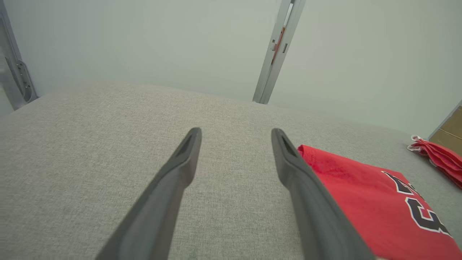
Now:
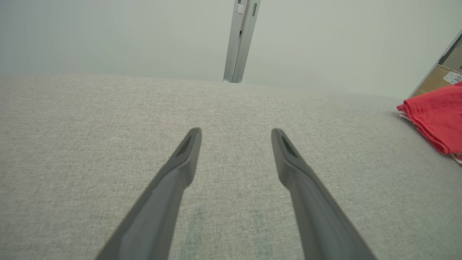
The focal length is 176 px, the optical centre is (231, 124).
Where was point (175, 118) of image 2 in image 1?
[223, 123]
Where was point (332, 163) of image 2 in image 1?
hidden
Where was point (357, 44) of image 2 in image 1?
[375, 82]
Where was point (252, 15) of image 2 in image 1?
[283, 52]
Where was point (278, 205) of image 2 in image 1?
hidden
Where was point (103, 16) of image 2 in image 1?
[168, 44]
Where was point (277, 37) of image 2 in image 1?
[302, 70]
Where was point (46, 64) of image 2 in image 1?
[118, 73]
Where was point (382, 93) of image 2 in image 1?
[402, 129]
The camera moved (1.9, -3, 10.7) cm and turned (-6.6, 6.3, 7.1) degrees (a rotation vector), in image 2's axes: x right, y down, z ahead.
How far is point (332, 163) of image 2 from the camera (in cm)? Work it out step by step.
In image 1: hidden, so can't triangulate
Depth ≈ 21.3 cm
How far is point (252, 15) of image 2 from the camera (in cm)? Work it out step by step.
In image 1: (283, 52)
Lens distortion: small
Without the rotation = (283, 52) rotated by (6.6, -6.3, -7.1) degrees = (254, 24)
Disparity in y = 24 − 15 = 9 px, too small to triangulate
Depth ≈ 55.4 cm
